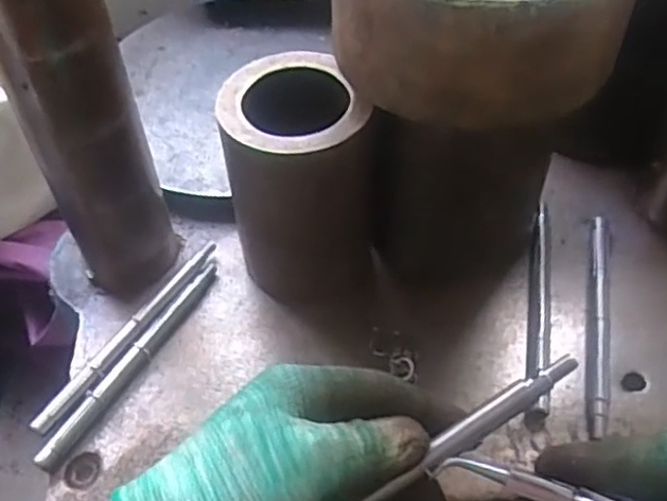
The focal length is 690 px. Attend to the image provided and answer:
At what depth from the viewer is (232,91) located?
0.389 metres

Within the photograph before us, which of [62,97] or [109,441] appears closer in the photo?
[62,97]

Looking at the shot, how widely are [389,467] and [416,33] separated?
18.5 cm

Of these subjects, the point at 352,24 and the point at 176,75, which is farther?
the point at 176,75

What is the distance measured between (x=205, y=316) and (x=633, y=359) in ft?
0.880

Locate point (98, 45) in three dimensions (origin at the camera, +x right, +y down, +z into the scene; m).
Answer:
(-0.120, -0.104, 0.346)

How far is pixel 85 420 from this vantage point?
0.398 meters

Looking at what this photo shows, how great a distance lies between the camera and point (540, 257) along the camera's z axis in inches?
18.33

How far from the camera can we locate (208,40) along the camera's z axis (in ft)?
2.049

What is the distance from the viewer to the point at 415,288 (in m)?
0.473

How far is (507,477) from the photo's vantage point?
0.293 meters

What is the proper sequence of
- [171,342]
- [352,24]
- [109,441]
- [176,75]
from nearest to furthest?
[352,24] → [109,441] → [171,342] → [176,75]

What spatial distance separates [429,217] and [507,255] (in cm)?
7.2

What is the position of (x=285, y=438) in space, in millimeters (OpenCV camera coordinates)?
(-19, 73, 269)

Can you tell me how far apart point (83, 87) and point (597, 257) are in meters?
0.338

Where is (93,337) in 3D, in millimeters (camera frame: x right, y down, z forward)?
(-156, 56, 443)

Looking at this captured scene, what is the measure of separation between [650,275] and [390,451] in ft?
0.883

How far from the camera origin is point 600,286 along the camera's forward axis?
0.454m

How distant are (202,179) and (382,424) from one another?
27.2 cm

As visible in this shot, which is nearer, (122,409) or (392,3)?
(392,3)

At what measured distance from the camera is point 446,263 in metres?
0.457

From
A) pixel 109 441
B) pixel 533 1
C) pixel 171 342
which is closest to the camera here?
pixel 533 1

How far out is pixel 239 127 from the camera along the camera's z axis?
14.55 inches
